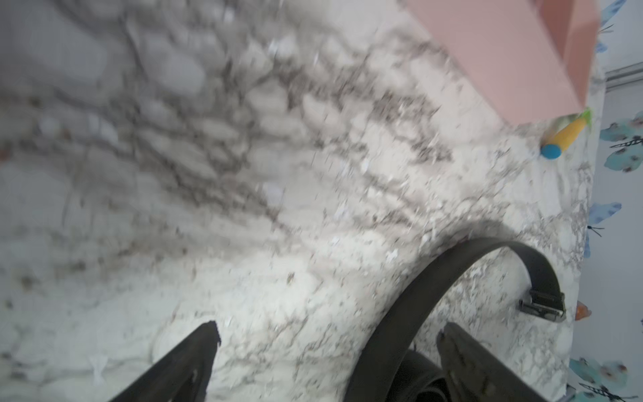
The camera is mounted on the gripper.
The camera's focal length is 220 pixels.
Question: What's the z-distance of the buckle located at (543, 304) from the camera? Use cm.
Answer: Looks like 36.1 cm.

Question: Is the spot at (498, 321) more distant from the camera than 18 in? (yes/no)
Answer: No.

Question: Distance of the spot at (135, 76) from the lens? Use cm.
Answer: Roughly 11.2 cm.

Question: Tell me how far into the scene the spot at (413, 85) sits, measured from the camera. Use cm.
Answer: Looks like 21.1 cm.

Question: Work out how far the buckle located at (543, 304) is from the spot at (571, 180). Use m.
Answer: Close to 0.260 m.

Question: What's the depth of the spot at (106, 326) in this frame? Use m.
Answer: Looks like 0.113 m.

